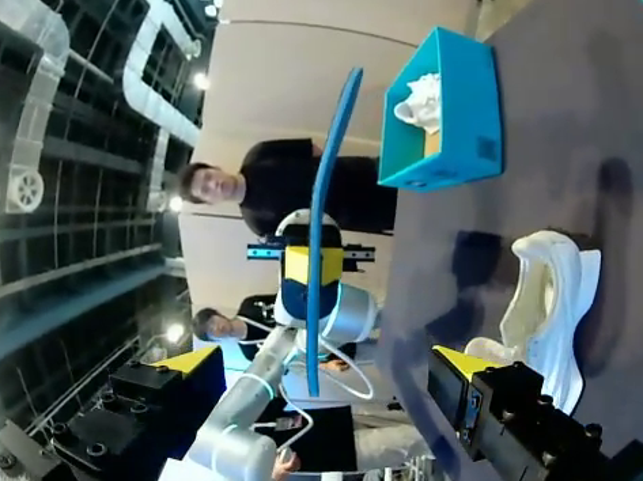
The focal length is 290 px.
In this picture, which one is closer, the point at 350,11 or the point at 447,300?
the point at 447,300

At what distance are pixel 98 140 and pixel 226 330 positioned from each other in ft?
14.141

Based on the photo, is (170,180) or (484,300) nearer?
(484,300)

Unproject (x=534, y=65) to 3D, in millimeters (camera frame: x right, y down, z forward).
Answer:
(368, -309, 324)

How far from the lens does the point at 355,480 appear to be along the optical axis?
1852 mm

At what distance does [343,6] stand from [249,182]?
1464mm

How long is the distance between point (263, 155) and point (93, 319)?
4.891m

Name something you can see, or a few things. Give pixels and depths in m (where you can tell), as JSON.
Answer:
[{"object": "sneaker", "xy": [549, 300]}, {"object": "insole", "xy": [317, 219], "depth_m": 0.195}]

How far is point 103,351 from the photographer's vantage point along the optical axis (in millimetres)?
4046

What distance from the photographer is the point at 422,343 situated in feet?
2.315

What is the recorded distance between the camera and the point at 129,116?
13.037 ft

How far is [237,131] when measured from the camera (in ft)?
6.072

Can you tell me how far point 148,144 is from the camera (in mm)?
4788

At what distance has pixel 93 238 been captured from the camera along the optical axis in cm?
385.2

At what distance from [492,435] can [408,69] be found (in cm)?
76.0

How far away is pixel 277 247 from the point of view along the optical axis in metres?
0.291

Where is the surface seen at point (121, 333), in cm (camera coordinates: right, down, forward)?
(-413.7, 188.5, 463.0)

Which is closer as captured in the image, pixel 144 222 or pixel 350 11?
pixel 350 11
